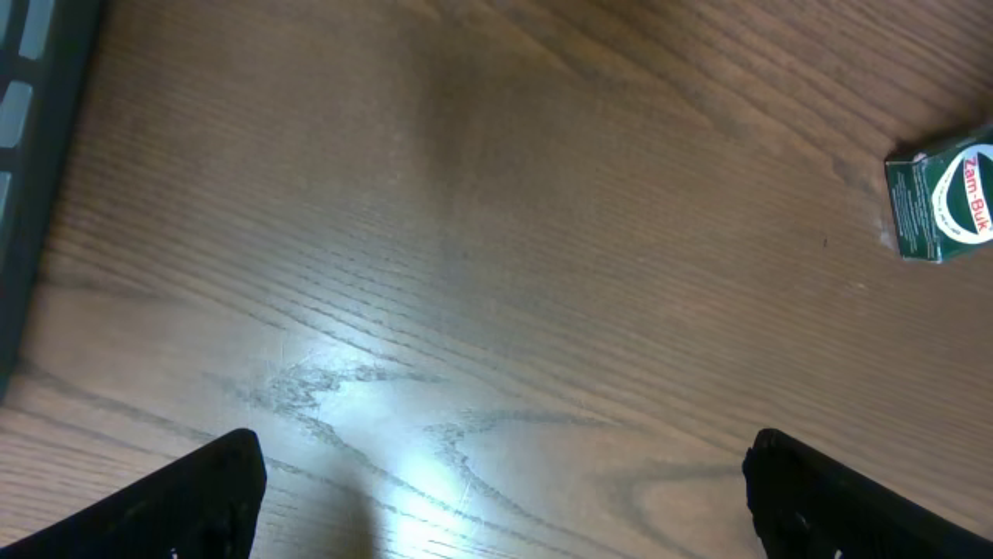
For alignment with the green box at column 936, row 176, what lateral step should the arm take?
right: 9.9 inches
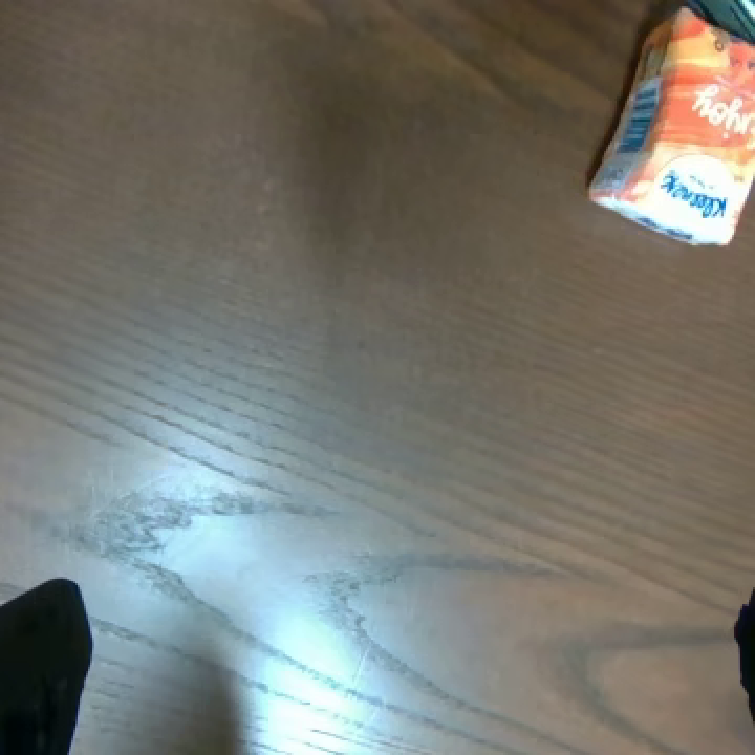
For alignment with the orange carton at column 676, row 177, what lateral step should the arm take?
right: 3.9 inches
